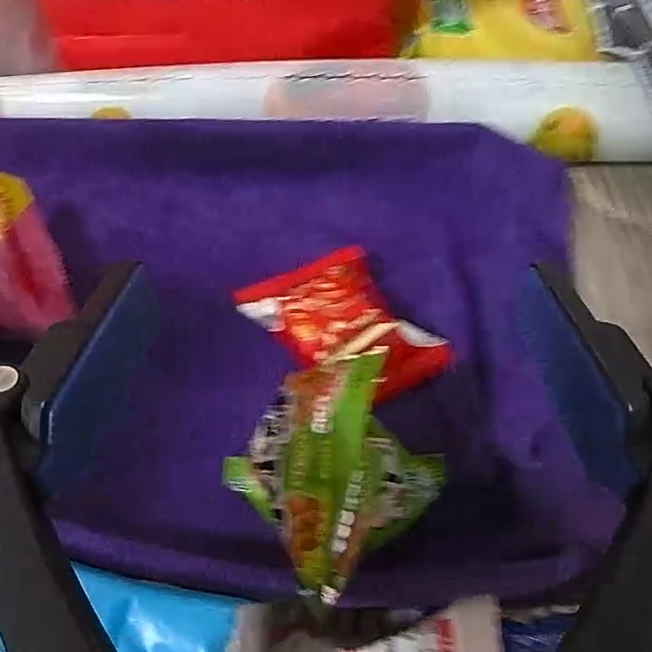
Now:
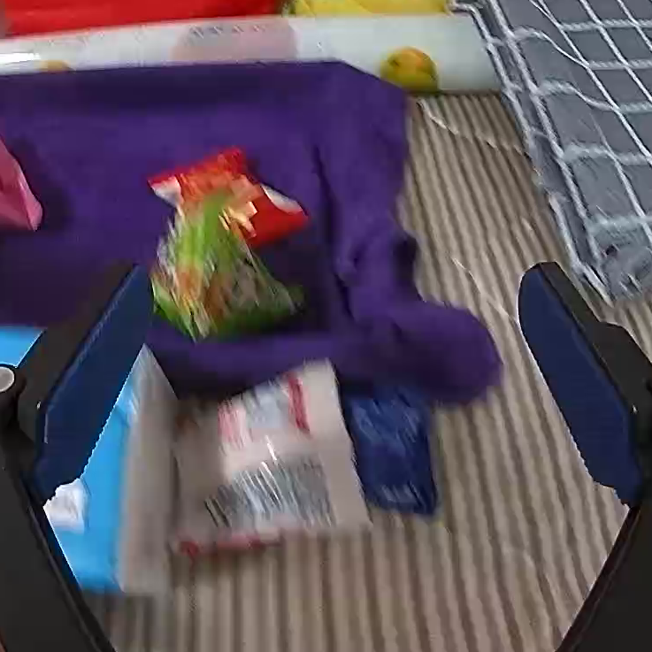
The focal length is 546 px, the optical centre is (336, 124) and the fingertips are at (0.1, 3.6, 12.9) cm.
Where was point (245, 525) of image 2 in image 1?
out of view
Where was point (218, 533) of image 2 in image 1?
out of view
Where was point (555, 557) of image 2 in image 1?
out of view
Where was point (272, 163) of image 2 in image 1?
[400, 268]
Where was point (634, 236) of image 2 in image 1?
out of view
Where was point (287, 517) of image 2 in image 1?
out of view
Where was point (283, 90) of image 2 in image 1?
[411, 162]
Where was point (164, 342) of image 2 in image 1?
[265, 583]
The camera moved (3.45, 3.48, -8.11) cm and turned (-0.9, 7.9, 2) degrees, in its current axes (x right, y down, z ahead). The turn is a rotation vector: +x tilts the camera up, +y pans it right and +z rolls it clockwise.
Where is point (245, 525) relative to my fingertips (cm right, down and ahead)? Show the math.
Same point in image 1: out of view, so can't triangulate
Depth ~ 14.4 cm
Right of the camera ~ -3.0 cm
Down from the camera ~ 13.4 cm
From the fingertips = (right, down, depth) - fingertips = (-3.0, 13.4, 14.4) - (0.1, 3.6, 12.9) = (-3.1, 9.8, 1.5) cm
Between the fingers? no
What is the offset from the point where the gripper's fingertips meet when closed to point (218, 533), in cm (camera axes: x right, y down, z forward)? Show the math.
Same point in image 1: out of view, so can't triangulate
Depth ~ 14.7 cm
Right of the camera ~ -4.1 cm
Down from the camera ~ 14.3 cm
From the fingertips = (right, down, depth) - fingertips = (-4.1, 14.3, 14.7) - (0.1, 3.6, 12.9) = (-4.2, 10.7, 1.8) cm
Between the fingers? no
